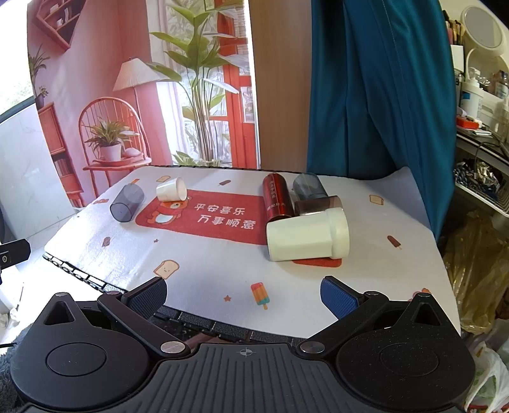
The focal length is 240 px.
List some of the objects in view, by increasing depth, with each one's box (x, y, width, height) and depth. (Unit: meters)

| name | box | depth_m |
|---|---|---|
| white paper cup | [266, 207, 84, 54] | 0.371 |
| teal curtain | [308, 0, 148, 238] | 0.416 |
| red metal can | [262, 173, 32, 49] | 0.477 |
| gray transparent cup | [293, 173, 35, 27] | 0.531 |
| gray transparent cup | [110, 183, 34, 39] | 0.543 |
| white paper cup | [156, 177, 31, 25] | 0.592 |

